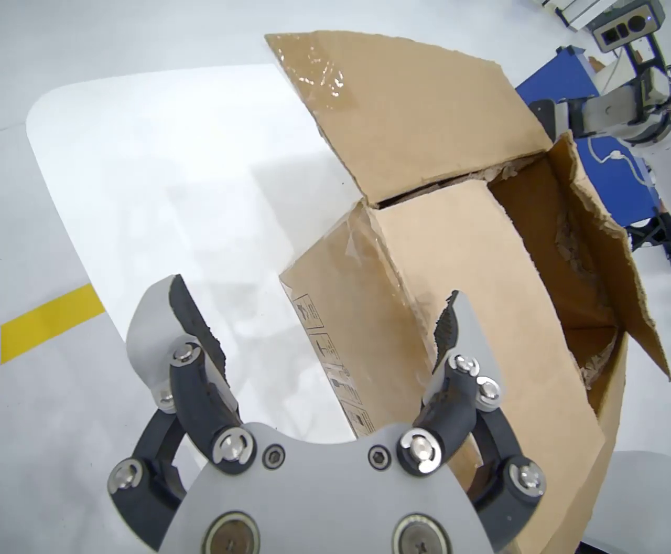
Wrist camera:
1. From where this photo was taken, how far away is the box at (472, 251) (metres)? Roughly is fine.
0.16 meters.
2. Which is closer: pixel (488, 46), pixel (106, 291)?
Pixel (106, 291).
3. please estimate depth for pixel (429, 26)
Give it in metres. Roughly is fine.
1.86 meters.
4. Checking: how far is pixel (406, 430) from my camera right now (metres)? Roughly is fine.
0.06 meters.
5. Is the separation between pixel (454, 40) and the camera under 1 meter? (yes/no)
No.
